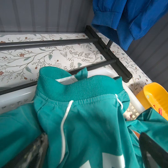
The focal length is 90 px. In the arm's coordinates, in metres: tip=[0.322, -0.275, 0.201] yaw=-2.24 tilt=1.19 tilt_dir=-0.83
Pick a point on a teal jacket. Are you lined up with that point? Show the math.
Teal jacket: pixel (89, 116)
Where the gripper would land if lowered vertically: (63, 154)
Gap right in the picture ≈ 0.006 m
Gap up in the picture ≈ 0.031 m
Picture right, in the arm's axes = (cos(yaw), sin(yaw)) = (cos(-2.24), sin(-2.24)) = (-0.620, -0.784)
Picture up, in the arm's axes = (-sin(yaw), cos(yaw)) = (0.784, -0.620)
Move = gap right · picture right + gap up · picture up = 0.006 · (-0.620, -0.784) + 0.031 · (0.784, -0.620) = (0.021, -0.024) m
New position = tip + move = (0.322, -0.275) + (0.021, -0.024) = (0.343, -0.299) m
Length of the move = √(0.021² + (-0.024)²) = 0.032 m
Lined up (within 0.02 m)? 0.032 ≥ 0.02, so no
